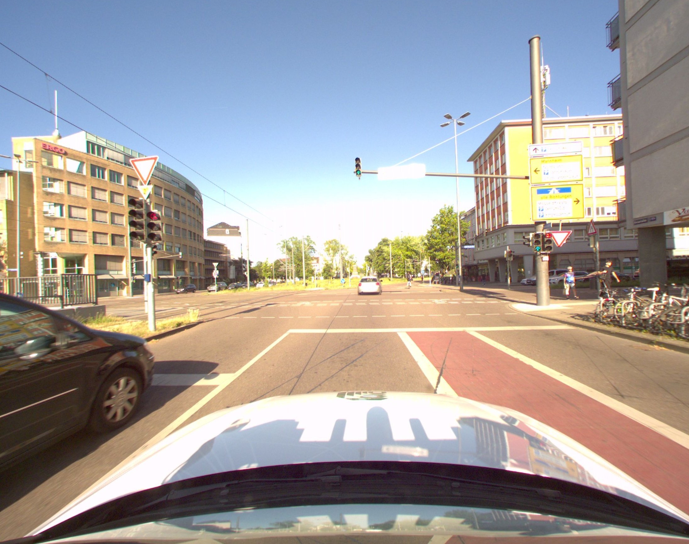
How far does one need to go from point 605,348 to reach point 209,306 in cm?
1734

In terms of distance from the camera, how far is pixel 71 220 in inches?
1854

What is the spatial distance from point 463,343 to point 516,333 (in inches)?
79.4

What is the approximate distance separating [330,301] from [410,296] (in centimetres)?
559

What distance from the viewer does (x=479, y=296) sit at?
1831 cm

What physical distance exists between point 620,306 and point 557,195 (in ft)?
21.5

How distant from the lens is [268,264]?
54056mm

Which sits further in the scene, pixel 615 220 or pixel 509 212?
pixel 509 212

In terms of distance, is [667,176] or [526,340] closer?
[526,340]

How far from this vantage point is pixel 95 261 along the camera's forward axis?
50.3 meters

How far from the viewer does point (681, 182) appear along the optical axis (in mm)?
10610

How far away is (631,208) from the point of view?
12.8 m

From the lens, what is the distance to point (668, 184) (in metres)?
11.1

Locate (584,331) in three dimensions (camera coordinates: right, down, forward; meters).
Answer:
(6.20, 1.51, 7.56)

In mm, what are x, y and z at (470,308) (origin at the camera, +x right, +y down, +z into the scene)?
(5442, 1547, 12893)

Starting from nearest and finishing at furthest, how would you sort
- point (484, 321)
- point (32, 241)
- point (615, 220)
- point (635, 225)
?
point (484, 321) < point (635, 225) < point (615, 220) < point (32, 241)

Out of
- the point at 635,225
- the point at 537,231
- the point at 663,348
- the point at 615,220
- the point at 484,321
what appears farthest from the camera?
the point at 537,231

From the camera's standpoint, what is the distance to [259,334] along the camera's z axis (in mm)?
8213

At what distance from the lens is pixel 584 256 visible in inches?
1623

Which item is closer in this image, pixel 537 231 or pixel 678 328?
pixel 678 328

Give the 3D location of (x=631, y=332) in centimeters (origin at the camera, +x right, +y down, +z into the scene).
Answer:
(664, 139, 674)

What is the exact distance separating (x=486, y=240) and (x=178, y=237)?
202 ft

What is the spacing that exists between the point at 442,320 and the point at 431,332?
2035 mm
